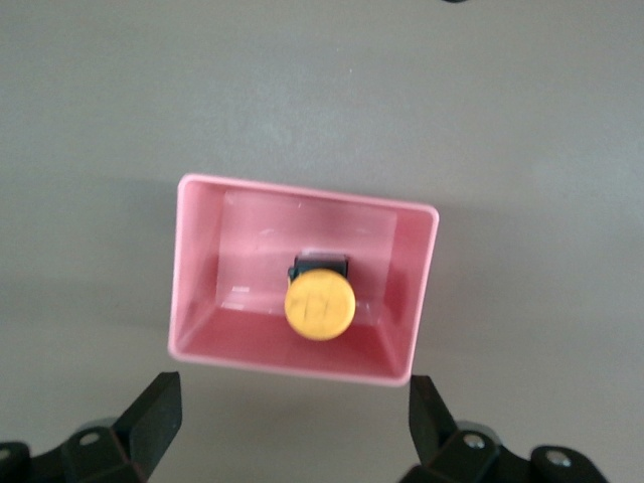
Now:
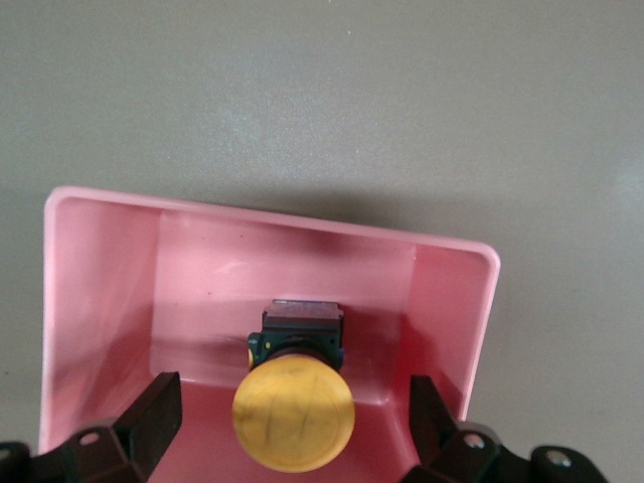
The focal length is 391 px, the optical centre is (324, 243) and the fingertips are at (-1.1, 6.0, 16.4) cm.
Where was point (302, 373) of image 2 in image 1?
[325, 279]
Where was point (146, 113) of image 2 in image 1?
[214, 126]
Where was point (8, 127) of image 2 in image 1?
[124, 136]
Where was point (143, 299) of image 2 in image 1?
[214, 251]
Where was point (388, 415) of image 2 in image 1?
[378, 330]
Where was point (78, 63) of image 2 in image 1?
[170, 93]
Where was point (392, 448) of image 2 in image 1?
[381, 345]
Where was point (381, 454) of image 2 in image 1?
[374, 348]
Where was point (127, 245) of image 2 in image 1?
[209, 212]
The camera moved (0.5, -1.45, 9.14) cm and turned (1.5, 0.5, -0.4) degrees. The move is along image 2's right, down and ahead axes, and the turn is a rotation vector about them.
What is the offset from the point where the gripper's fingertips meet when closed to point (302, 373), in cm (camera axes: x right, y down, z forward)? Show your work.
Same point in image 1: (325, 279)
Lens distortion: small
Without the rotation = (325, 279) rotated by (-1.5, -0.5, 0.4) degrees = (321, 289)
Disparity in y = 289 - 373 = -84 px
Pixels from centre = 289 - 243 = 46 px
Depth = (focal length × move down - pixels from centre × move ahead) / disparity = (391 × (-1.45) - 46 × 9.14) / (-84) = (-566.95 - 420.44) / (-84) = -987.39 / (-84) = 11.8 cm
Right of the camera = (x - centre x) × depth / focal length = (302 - 324) × 11.8 / 391 = -0.7 cm
Down from the camera = (y - centre y) × depth / focal length = (373 - 243) × 11.8 / 391 = 3.9 cm
Offset = (right, down, depth) - fingertips = (-0.7, 3.9, 11.8) - (-1.1, 6.0, 16.4) = (0.4, -2.1, -4.6) cm
Would closing now pinch that exact spot? no
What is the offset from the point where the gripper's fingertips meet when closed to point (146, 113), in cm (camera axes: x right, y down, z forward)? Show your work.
Same point in image 1: (214, 126)
Lens distortion: small
Without the rotation = (214, 126) rotated by (-1.5, -0.5, 0.4) degrees = (212, 136)
Disparity in x = 212 - 146 = 66 px
Pixels from centre = 212 - 324 = -112 px
Depth = (focal length × move right - pixels from centre × move ahead) / disparity = (391 × 0.5 - (-112) × 9.14) / 66 = (195.5 - (-1023.68)) / 66 = 1219.18 / 66 = 18.5 cm
Right of the camera = (x - centre x) × depth / focal length = (146 - 324) × 18.5 / 391 = -8.4 cm
Down from the camera = (y - centre y) × depth / focal length = (113 - 243) × 18.5 / 391 = -6.2 cm
Offset = (right, down, depth) - fingertips = (-8.4, -6.2, 18.5) - (-1.1, 6.0, 16.4) = (-7.3, -12.2, 2.1) cm
Would closing now pinch that exact spot? no
